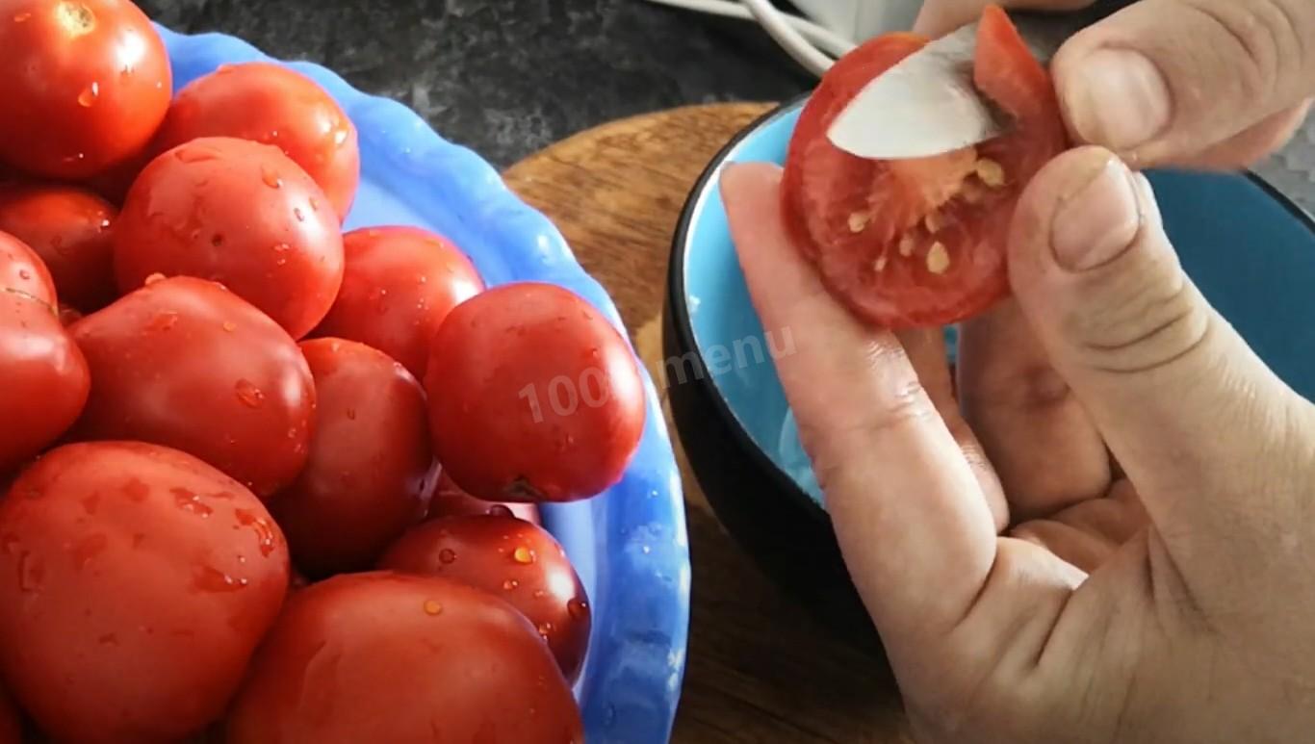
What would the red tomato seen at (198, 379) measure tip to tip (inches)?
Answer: 1.7 in.
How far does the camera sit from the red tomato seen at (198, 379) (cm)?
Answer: 30.1 cm.
